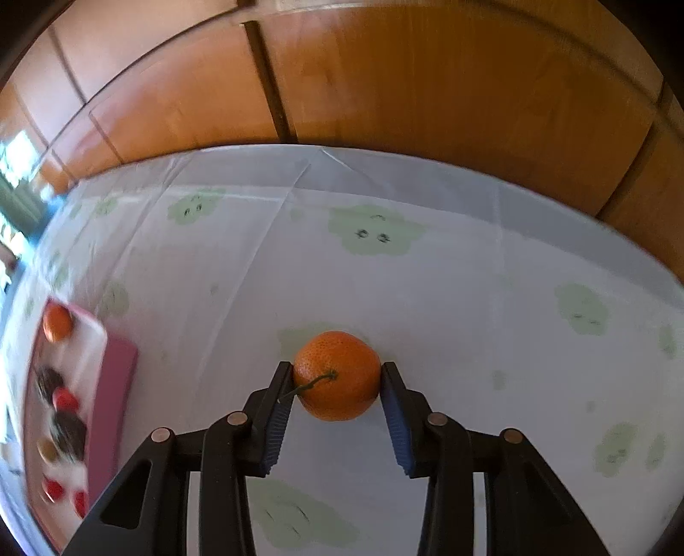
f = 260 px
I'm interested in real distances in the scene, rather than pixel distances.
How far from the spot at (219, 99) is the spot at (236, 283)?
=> ~23 cm
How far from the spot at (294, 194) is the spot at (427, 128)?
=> ~14 cm
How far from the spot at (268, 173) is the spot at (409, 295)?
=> ~17 cm
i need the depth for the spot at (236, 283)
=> Somewhere near 17 cm.
